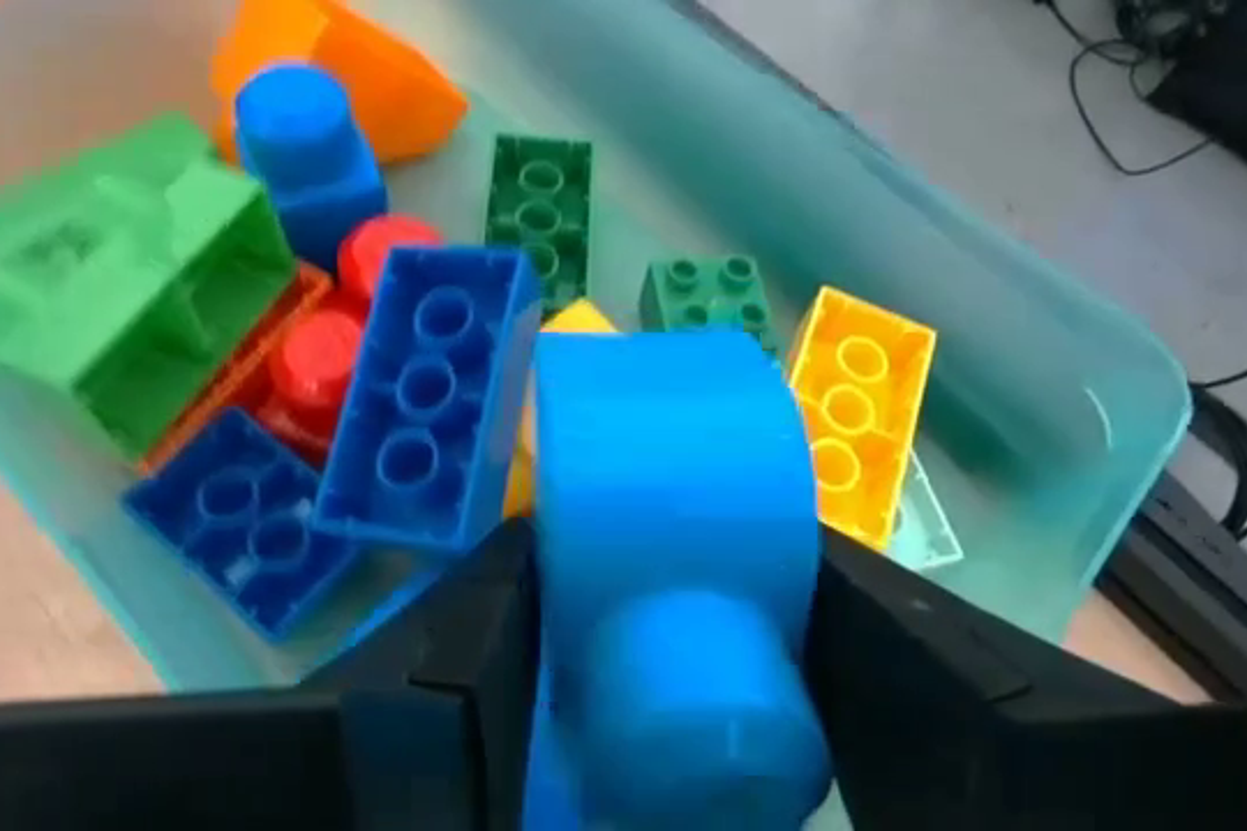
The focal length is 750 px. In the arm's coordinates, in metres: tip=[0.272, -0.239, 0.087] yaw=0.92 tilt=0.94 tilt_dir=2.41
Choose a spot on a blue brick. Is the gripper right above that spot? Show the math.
Blue brick: at (670, 543)
Where the gripper would land: (672, 548)
Gap right in the picture ~ -0.006 m
Gap up in the picture ~ -0.011 m
Picture right, in the arm's axes = (cos(yaw), sin(yaw)) = (cos(0.92), sin(0.92)) = (0.606, 0.796)
Picture up, in the arm's axes = (-sin(yaw), cos(yaw)) = (-0.796, 0.606)
Move = gap right * picture right + gap up * picture up = -0.006 * (0.606, 0.796) + (-0.011) * (-0.796, 0.606) = (0.005, -0.011) m
New position = tip + move = (0.272, -0.239) + (0.005, -0.011) = (0.277, -0.250) m
Distance to move = sqrt(0.005**2 + (-0.011)**2) = 0.012 m
Lined up (within 0.02 m)? 0.012 < 0.02, so yes
